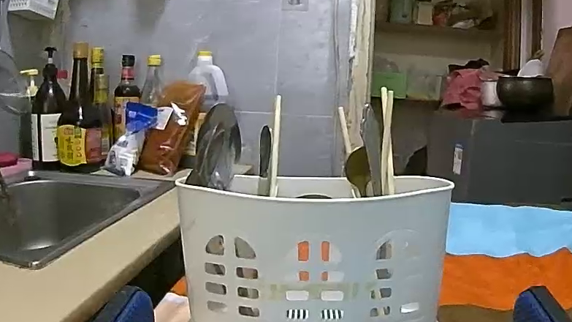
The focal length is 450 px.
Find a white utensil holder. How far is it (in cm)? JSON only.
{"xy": [291, 280], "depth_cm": 27.3}
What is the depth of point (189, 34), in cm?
97.2
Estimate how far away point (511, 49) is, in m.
2.099
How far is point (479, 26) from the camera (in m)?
2.184
